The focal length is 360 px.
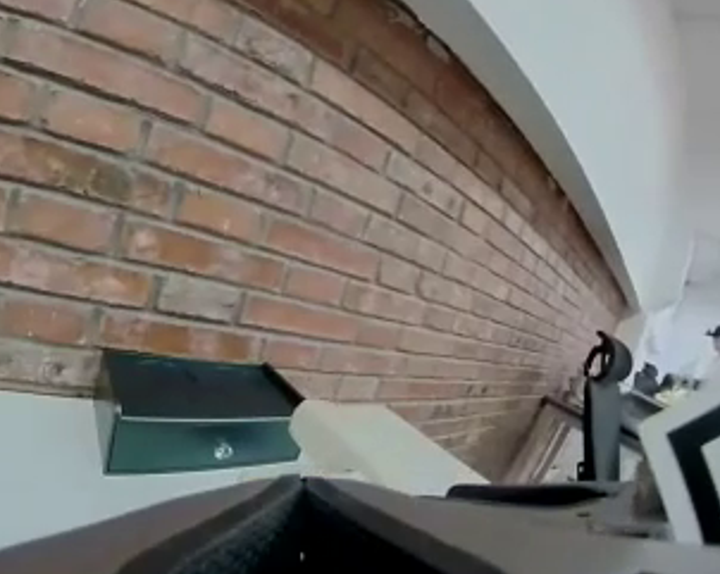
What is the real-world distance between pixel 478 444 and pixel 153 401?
1.197 m

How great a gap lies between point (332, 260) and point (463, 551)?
0.527m

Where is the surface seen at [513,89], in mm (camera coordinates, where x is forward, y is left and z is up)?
(626, -298, 371)

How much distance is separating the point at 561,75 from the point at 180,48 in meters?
0.729

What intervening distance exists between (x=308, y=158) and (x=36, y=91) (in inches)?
13.92

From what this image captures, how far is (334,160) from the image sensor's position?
0.532 m

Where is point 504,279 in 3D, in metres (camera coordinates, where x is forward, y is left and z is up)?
(0.988, -0.400, 0.021)

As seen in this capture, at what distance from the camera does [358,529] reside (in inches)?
3.07

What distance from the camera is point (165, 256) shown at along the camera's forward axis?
0.402 metres

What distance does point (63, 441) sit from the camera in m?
0.285

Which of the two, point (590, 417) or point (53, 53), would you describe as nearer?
point (53, 53)

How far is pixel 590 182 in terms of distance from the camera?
0.891 metres

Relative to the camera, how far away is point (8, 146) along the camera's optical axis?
25.5 centimetres

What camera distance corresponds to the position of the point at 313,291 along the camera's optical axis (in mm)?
569

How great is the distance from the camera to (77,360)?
35.5cm

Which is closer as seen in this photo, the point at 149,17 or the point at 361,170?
the point at 149,17

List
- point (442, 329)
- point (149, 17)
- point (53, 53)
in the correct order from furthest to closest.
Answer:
point (442, 329), point (149, 17), point (53, 53)

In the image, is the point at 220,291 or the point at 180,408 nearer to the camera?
the point at 180,408

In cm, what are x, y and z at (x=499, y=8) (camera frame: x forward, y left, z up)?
(48.9, -23.5, 44.0)

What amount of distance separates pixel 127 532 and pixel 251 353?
0.478m

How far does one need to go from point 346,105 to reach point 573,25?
0.629 meters

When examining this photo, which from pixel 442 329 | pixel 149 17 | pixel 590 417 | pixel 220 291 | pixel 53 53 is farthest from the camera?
pixel 590 417

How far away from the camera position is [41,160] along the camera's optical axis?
0.283 meters
